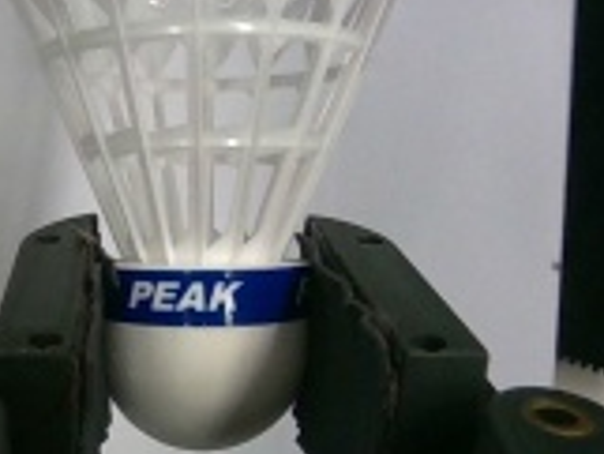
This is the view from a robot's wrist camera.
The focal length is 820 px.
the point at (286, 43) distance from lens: 8.2 centimetres
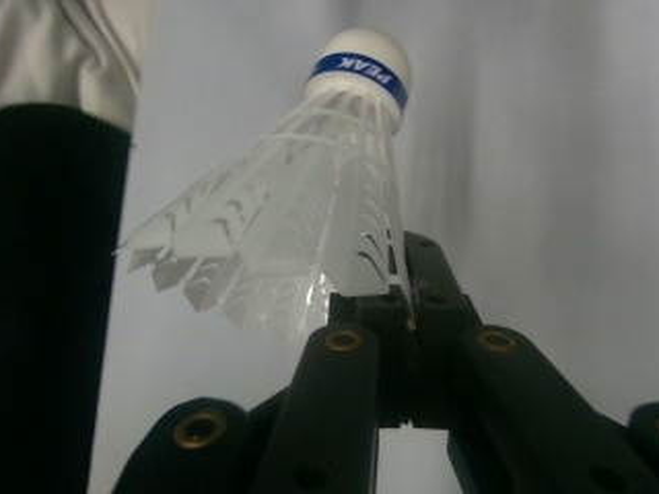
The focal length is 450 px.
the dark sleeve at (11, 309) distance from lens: 19.8 centimetres
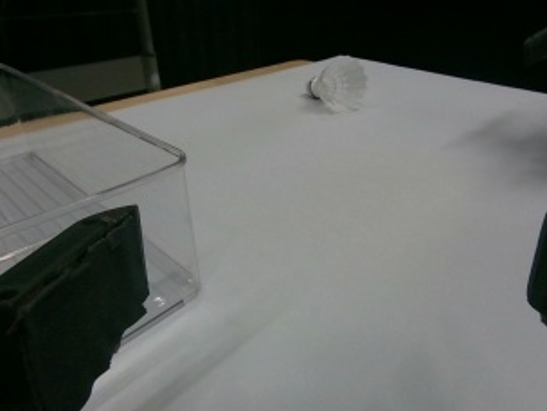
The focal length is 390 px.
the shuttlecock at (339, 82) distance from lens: 46.1 centimetres
